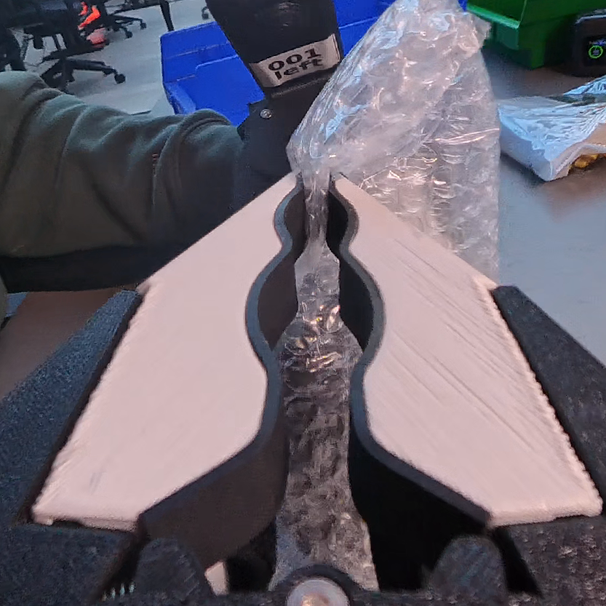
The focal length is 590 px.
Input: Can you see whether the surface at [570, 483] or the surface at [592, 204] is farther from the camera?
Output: the surface at [592, 204]
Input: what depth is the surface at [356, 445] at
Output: 3.0 inches
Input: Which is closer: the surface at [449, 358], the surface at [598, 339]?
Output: the surface at [449, 358]
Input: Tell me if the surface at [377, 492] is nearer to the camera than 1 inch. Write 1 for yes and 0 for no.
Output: 0
